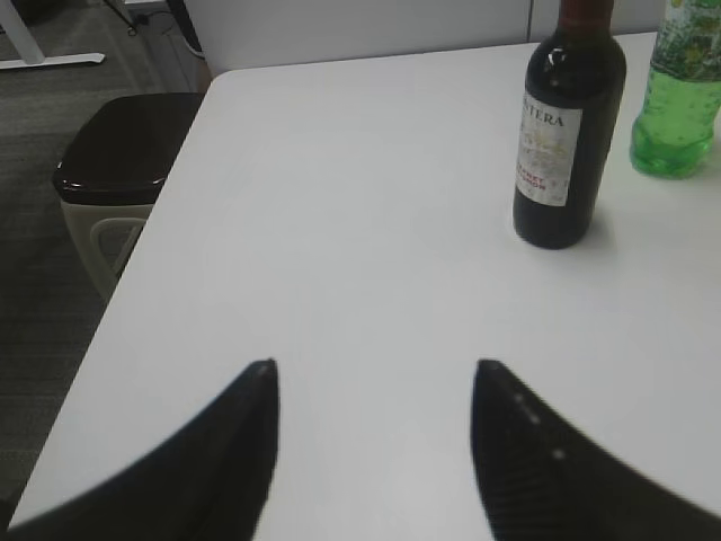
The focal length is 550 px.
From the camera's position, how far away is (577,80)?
353 millimetres

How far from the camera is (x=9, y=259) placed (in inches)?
60.27

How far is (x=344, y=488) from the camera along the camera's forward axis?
1.144 feet

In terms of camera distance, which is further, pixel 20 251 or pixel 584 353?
pixel 20 251

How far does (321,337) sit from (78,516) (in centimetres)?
36.4

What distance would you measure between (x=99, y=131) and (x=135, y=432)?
813 mm

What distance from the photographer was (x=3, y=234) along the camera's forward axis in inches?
63.09

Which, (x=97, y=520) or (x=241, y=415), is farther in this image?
(x=241, y=415)

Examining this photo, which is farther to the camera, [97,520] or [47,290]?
[47,290]

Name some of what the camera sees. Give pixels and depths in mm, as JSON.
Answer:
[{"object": "green bottle", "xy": [678, 102], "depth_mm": 446}, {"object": "dark bin", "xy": [114, 169], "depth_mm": 959}]

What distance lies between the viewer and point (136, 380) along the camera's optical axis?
419 millimetres

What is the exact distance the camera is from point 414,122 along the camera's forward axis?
0.599 meters

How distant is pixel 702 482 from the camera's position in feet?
1.077

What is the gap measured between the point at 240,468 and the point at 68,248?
5.414 feet

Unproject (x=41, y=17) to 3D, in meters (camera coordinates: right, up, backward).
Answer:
(-1.500, 1.092, -2.586)

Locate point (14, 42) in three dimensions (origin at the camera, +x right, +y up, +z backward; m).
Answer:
(-1.374, 0.826, -2.186)

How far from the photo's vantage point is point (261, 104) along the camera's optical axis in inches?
25.82

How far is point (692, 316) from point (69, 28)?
2.771 metres
